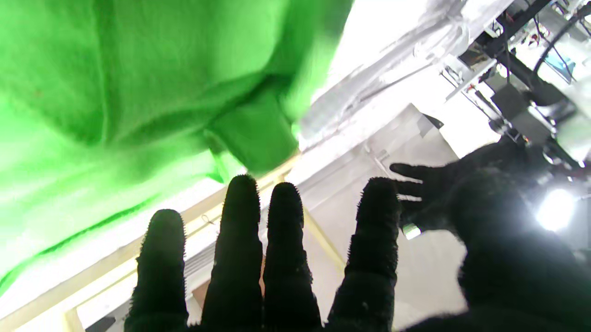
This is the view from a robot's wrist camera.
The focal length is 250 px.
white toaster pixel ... white toaster not visible
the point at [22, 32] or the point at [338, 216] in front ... the point at [22, 32]
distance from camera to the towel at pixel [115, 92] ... 9.3 cm
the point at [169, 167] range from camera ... 16.0 cm
